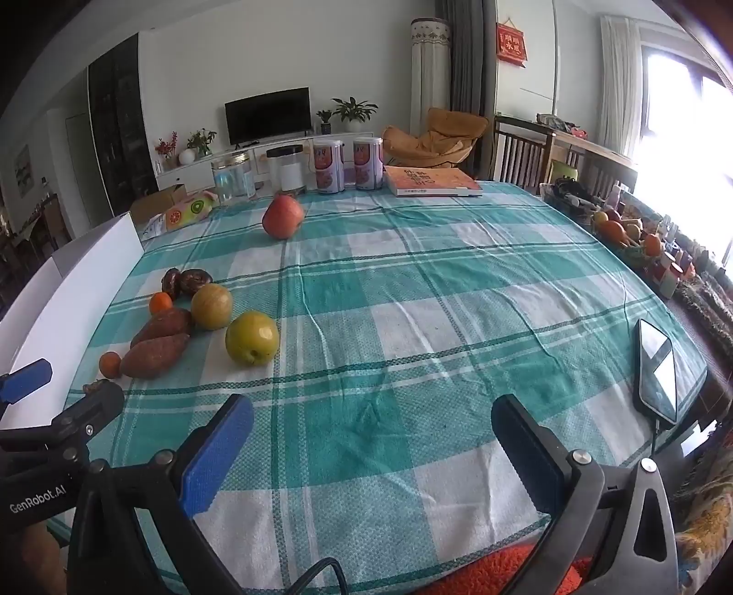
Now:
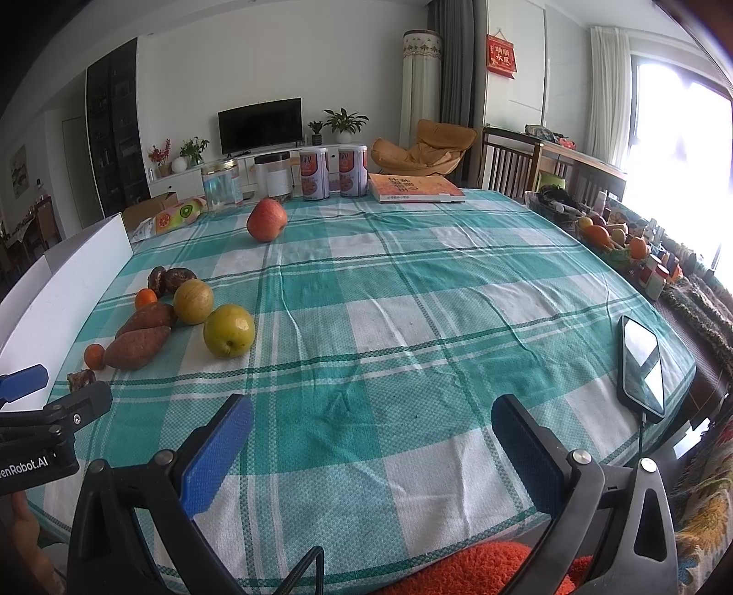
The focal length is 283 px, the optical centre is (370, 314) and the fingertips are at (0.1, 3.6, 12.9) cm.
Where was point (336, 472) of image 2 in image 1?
[369, 483]
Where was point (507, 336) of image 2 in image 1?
[531, 341]
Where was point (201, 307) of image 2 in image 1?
[220, 313]
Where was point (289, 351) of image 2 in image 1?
[315, 359]
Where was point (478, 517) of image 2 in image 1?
[503, 524]
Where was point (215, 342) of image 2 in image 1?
[239, 352]
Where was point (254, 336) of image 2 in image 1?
[278, 343]
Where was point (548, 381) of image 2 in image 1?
[570, 387]
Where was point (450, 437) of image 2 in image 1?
[478, 446]
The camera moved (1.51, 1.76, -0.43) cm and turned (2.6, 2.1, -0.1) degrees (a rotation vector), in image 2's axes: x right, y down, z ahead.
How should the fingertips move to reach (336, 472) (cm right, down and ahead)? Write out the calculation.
Match in image 1: (369, 483)
Lens distortion: too large to triangulate
Depth ~ 16.5 cm
Right of the camera ~ -2.2 cm
Down from the camera ~ 10.4 cm
Offset = (right, down, depth) - fingertips = (-2.2, 10.4, 16.5) - (0.1, 3.6, 12.9) = (-2.3, 6.8, 3.6) cm
If I closed now, would that point be between the fingertips? no
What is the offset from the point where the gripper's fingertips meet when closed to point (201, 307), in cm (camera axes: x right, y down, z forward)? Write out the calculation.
Match in image 1: (220, 313)
Lens distortion: large, but it mostly cancels out here
Without the rotation = (220, 313) rotated by (-2.6, -2.1, 0.1) degrees = (206, 326)
Parallax in y = 326 - 307 = 19 px
Pixels from centre = 326 - 314 = 12 px
Depth = (focal length * move down - pixels from centre * move ahead) / parallax = (283 * 1.76 - 12 * (-0.43)) / 19 = (498.08 - (-5.16)) / 19 = 503.24 / 19 = 26.5 cm
Right of the camera ~ -18.3 cm
Down from the camera ~ -0.8 cm
Offset = (right, down, depth) - fingertips = (-18.3, -0.8, 26.5) - (0.1, 3.6, 12.9) = (-18.4, -4.4, 13.6) cm
If I closed now, would that point be between the fingertips? no
